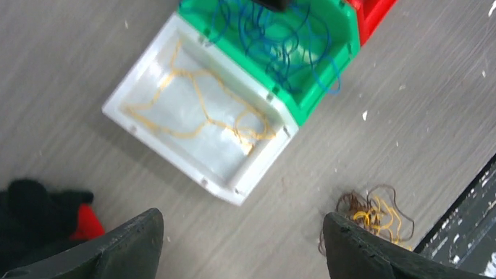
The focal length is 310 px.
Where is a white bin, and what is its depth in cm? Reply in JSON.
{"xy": [224, 151], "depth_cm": 40.2}
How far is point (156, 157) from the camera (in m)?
0.394
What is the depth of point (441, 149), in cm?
44.3
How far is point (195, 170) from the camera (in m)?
0.328
